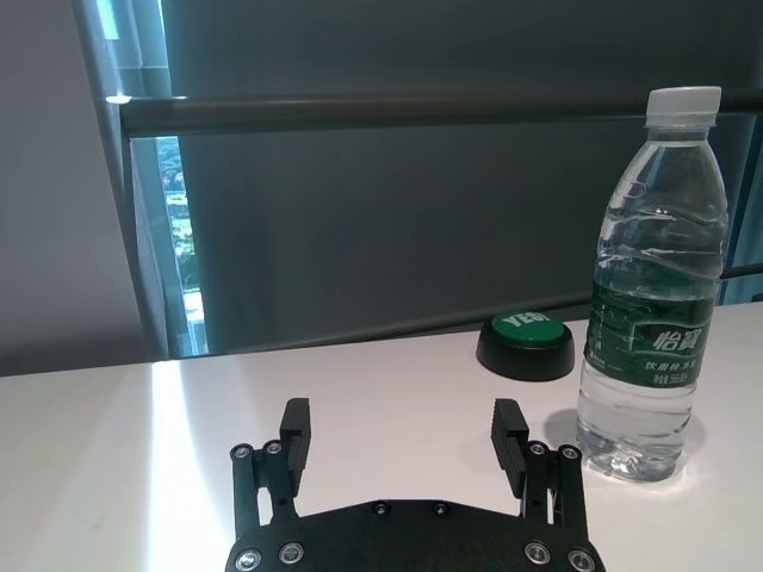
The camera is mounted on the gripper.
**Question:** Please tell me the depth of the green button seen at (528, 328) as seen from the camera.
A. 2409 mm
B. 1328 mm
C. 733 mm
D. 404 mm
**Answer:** D

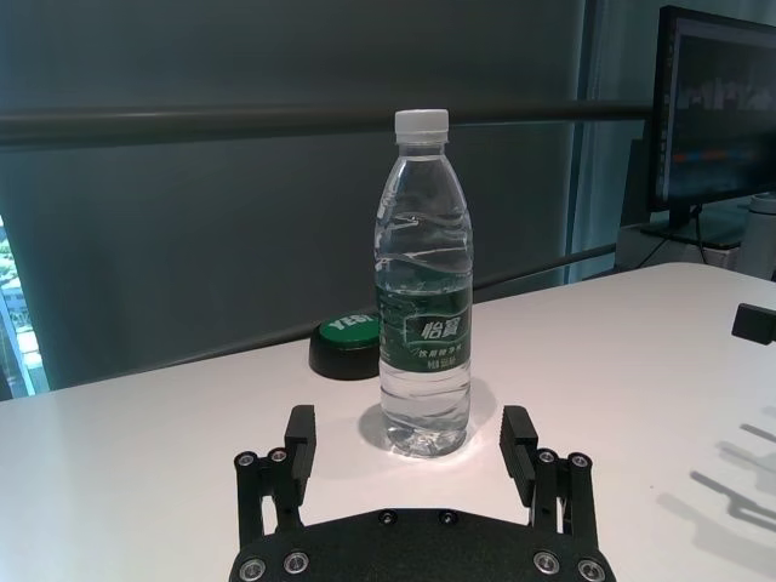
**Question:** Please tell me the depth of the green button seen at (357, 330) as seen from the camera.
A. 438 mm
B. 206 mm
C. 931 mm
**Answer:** A

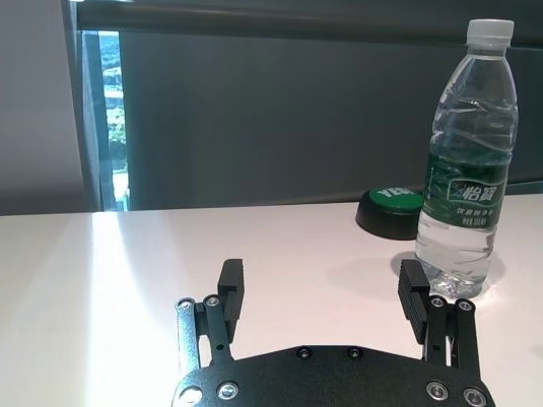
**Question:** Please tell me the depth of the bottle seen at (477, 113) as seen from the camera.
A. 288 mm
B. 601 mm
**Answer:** A

